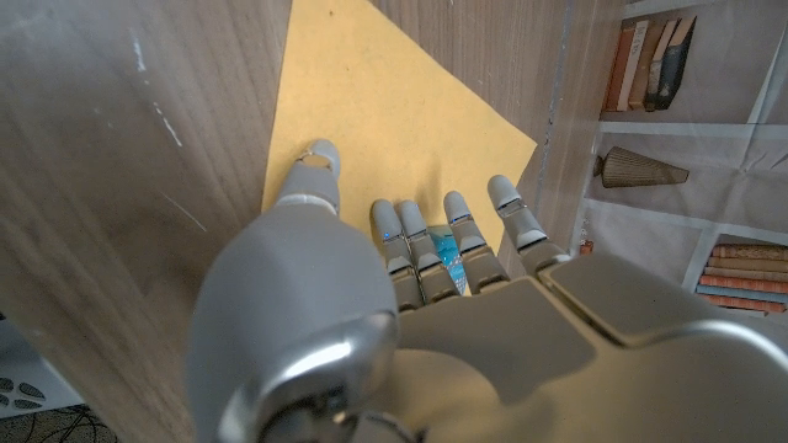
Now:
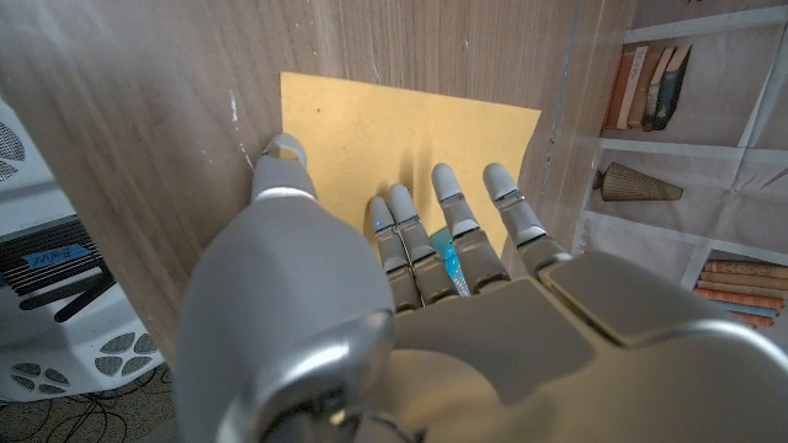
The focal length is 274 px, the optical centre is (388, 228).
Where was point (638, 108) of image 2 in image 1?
[639, 88]
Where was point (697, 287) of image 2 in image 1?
[704, 274]
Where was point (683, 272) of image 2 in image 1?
[690, 258]
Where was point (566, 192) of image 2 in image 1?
[566, 179]
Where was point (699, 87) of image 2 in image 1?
[705, 62]
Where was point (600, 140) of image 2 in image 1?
[600, 124]
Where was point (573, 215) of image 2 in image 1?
[573, 205]
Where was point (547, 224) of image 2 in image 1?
[545, 218]
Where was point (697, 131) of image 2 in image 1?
[703, 108]
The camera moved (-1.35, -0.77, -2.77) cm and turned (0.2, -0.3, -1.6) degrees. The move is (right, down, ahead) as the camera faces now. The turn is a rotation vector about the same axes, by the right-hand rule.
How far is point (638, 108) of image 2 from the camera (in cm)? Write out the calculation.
Same point in image 1: (639, 88)
Lens distortion: small, but non-square pixels can throw off triangulation
Depth by eye ~ 50.2 cm
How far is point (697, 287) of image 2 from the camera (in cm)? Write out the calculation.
Same point in image 1: (704, 274)
Lens distortion: small
With the camera's turn undone = (704, 274) rotated by (-0.2, 0.3, 1.6) degrees = (706, 284)
Disparity in x = 706 - 697 = 9 px, too small to triangulate
Depth by eye ~ 53.7 cm
